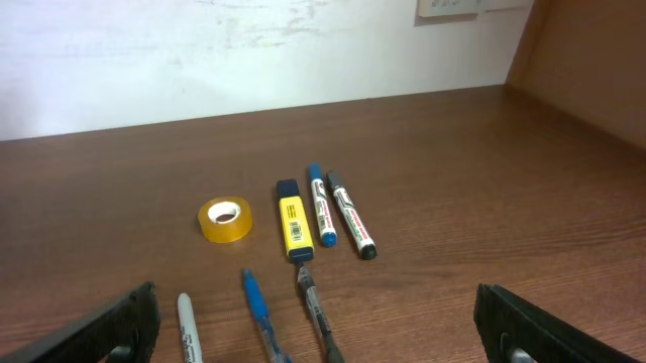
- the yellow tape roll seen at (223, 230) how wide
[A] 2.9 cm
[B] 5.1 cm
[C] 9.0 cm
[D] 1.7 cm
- [B] 5.1 cm
